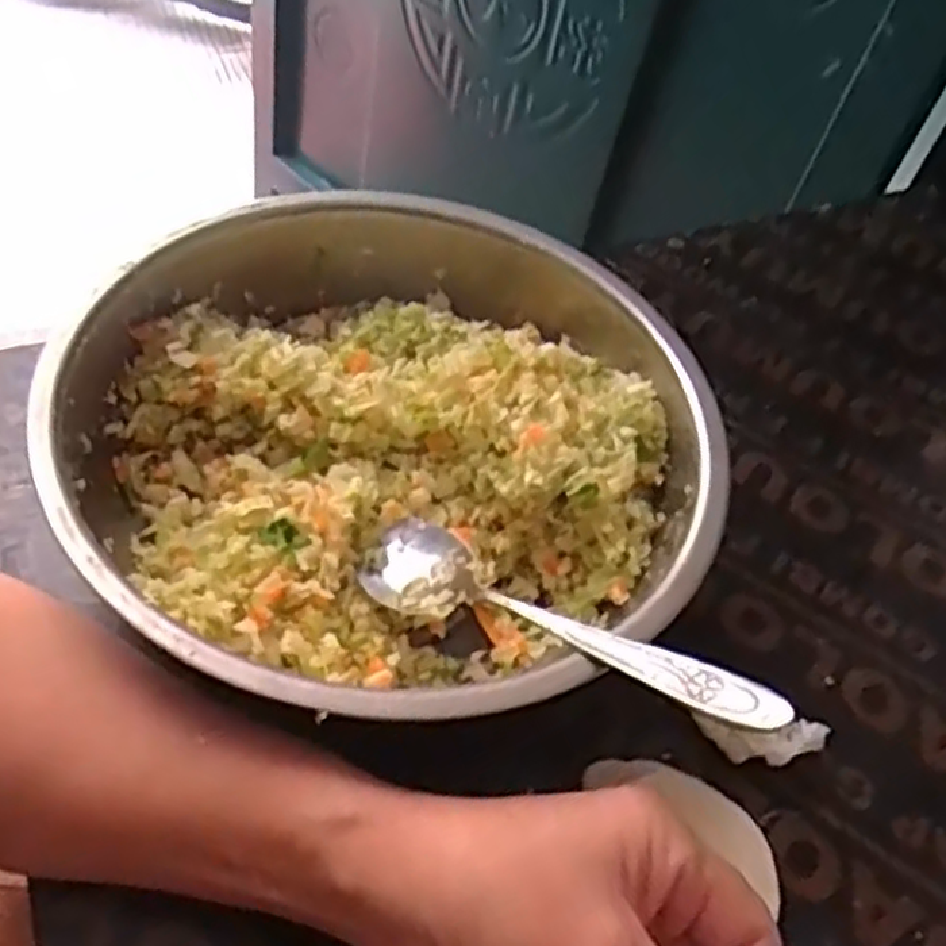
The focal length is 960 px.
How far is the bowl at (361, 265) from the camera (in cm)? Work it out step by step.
Endpoints: (27, 455), (729, 455)
True span ≈ 28.2 cm
Span in pixels = 729 - 27 = 702 px
Distance from the camera = focal length · true span / span in pixels = 960 · 28.2 / 702 = 38.6 cm
